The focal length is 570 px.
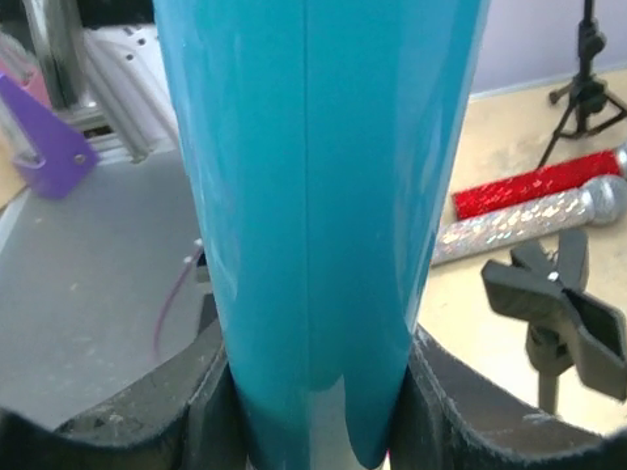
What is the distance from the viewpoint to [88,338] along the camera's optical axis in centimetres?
72.0

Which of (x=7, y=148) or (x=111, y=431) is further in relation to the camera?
(x=7, y=148)

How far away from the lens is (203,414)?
0.327 feet

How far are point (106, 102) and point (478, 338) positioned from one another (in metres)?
0.662

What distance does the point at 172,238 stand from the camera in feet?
2.610

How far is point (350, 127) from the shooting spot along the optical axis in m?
0.062

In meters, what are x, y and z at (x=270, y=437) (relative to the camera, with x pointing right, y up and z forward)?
(-0.008, -0.039, 0.109)

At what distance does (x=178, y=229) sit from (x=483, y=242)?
1.385ft

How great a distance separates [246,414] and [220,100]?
68 millimetres

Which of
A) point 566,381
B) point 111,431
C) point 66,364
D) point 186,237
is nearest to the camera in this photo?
point 111,431

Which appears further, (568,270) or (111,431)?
(568,270)

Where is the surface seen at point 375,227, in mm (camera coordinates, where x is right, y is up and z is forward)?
(8, 1, 72)

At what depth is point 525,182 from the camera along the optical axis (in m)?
0.635

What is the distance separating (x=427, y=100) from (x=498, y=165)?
0.689 metres

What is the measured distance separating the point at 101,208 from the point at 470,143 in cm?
56.3

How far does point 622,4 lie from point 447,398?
833 millimetres

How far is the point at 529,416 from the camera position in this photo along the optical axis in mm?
90

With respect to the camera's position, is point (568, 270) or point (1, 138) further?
point (1, 138)

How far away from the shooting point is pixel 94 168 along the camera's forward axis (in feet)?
3.199

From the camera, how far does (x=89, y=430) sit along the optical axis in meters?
0.081

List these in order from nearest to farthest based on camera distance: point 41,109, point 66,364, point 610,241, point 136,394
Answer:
point 136,394 → point 610,241 → point 66,364 → point 41,109

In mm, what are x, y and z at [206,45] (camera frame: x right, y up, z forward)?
(-11, 19, 59)

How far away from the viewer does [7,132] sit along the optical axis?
892 mm
